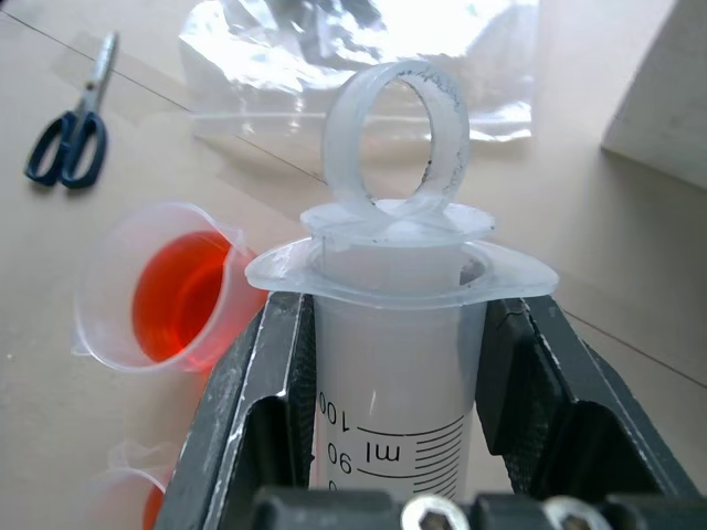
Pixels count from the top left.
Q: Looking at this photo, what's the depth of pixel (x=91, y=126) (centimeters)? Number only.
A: 36.6
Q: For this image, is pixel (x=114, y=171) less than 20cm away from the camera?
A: Nope.
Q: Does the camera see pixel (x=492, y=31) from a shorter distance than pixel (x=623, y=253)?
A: Nope.
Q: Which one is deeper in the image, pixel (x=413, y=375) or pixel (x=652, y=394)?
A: pixel (x=652, y=394)
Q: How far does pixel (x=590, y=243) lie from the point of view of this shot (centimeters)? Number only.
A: 24.2
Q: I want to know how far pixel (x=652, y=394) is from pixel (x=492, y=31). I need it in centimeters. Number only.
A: 22.9
